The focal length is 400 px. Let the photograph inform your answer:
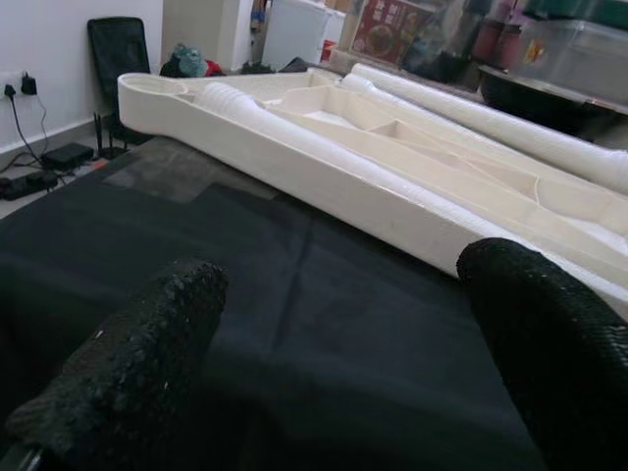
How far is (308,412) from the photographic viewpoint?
16.3 cm

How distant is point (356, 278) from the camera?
0.25m

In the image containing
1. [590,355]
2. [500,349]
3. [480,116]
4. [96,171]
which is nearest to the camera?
[590,355]

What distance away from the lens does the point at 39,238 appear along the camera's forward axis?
0.20 m

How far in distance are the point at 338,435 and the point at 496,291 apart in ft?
0.35

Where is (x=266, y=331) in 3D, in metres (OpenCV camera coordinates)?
(-0.025, 0.046, 0.192)

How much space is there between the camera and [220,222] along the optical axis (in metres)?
0.26

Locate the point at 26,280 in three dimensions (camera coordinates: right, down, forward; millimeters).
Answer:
(-133, 20, 181)

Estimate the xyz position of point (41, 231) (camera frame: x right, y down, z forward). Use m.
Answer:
(-0.146, -0.002, 0.210)

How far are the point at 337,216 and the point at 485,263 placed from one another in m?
0.20

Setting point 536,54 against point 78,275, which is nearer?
point 78,275

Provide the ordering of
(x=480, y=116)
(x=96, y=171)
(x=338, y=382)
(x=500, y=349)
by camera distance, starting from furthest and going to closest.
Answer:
1. (x=480, y=116)
2. (x=96, y=171)
3. (x=338, y=382)
4. (x=500, y=349)

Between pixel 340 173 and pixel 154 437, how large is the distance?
0.22 metres

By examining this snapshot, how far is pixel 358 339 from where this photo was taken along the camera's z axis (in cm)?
20.4

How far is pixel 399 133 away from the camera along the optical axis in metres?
0.47

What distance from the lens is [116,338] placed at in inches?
2.47

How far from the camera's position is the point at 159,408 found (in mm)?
66

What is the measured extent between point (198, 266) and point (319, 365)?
0.11m

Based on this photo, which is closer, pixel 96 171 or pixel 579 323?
pixel 579 323

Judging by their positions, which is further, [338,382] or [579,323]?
[338,382]

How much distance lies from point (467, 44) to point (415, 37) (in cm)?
17.5

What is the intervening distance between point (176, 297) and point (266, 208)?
0.22 metres

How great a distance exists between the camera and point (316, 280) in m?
0.24
